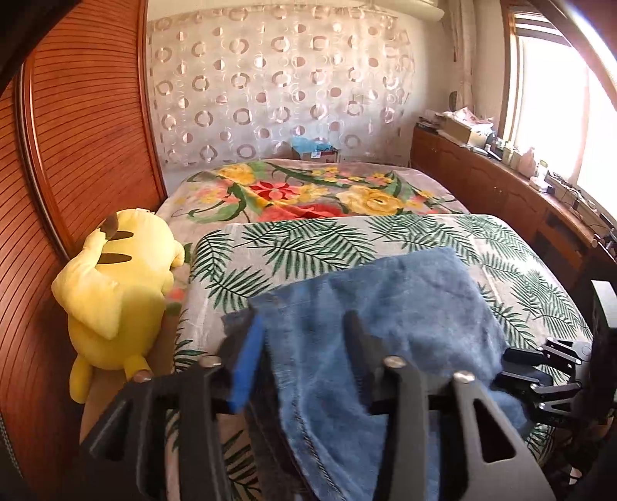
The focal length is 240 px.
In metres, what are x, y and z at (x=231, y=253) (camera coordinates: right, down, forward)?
(-0.097, -0.008, 0.318)

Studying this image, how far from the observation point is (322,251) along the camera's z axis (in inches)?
12.70

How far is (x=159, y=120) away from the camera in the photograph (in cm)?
145.9

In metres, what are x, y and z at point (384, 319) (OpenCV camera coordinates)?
(0.069, 0.051, 0.189)

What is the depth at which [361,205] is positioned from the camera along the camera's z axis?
96.4 centimetres

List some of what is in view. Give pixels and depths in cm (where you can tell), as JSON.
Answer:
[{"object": "palm-leaf cover", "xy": [309, 243], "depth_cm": 33.6}, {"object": "folded pants", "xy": [386, 328], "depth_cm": 18.5}, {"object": "yellow plush toy", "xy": [116, 293], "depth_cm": 31.7}, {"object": "wooden panel", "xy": [77, 154]}]

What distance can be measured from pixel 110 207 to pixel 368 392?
857mm

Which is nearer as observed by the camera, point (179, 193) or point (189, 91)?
point (179, 193)

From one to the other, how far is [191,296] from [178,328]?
45 mm

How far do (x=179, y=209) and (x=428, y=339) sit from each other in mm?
896

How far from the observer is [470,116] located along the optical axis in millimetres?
1340

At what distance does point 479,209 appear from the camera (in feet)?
4.29

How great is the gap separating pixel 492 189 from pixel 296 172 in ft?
4.17

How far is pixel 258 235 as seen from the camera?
0.35m

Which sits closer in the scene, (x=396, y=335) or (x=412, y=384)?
(x=412, y=384)

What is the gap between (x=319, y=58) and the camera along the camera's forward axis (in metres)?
1.38

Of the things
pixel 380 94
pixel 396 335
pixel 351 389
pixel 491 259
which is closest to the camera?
pixel 351 389

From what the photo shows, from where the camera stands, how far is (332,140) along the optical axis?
182.9cm
